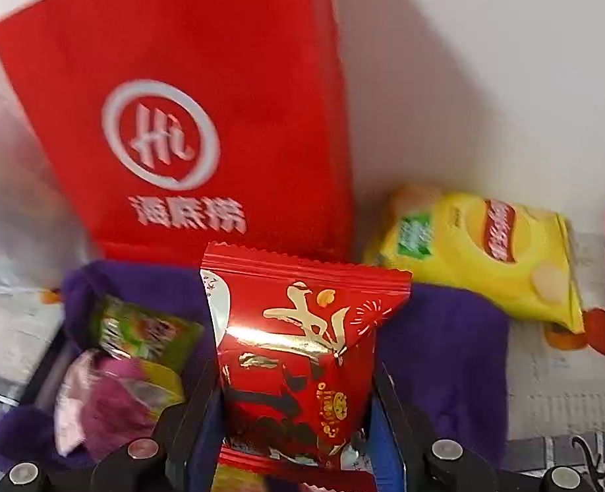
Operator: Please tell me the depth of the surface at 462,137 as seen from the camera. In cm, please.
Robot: 32 cm
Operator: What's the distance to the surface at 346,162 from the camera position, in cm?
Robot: 31 cm
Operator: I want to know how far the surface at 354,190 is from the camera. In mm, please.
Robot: 379 mm
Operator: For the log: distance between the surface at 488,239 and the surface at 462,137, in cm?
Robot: 9 cm
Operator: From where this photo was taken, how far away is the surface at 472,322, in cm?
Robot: 26 cm
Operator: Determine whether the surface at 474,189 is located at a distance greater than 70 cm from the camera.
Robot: Nope
